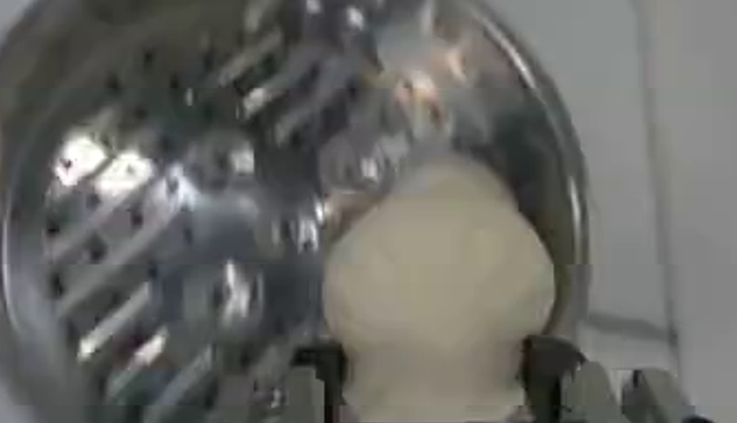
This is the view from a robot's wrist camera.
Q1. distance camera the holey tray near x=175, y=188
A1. 35.7 centimetres

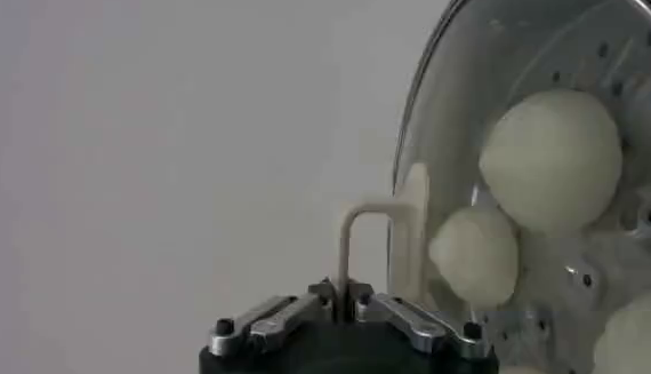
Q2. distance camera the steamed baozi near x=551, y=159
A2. 18.5 centimetres

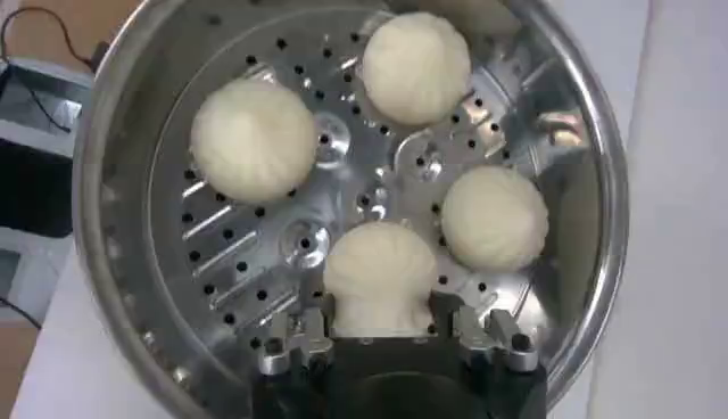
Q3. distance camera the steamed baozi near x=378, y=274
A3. 19.6 centimetres

